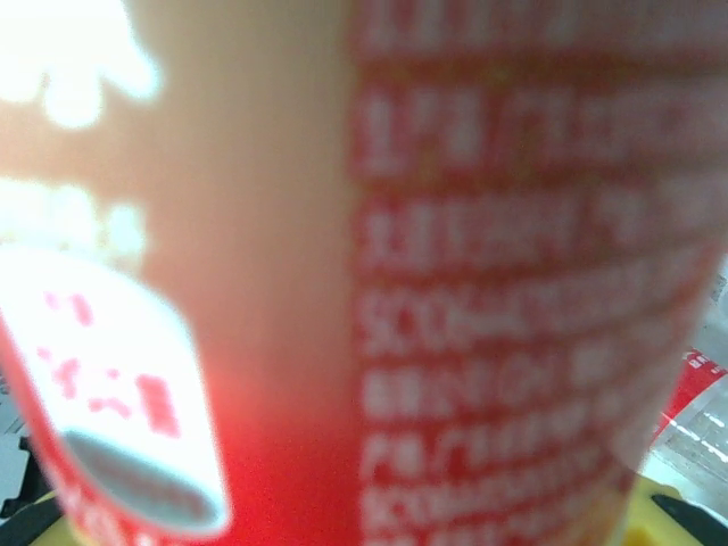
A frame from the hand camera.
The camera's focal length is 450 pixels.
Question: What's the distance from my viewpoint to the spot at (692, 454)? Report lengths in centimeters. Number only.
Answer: 27.4

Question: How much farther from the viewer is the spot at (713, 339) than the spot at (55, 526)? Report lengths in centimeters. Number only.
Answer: 23.8

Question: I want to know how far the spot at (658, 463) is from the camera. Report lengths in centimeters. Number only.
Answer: 27.9

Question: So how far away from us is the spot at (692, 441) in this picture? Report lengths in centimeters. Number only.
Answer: 27.7

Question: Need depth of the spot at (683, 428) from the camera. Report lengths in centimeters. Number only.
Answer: 28.2

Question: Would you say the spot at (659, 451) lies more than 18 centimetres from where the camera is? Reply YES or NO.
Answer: YES

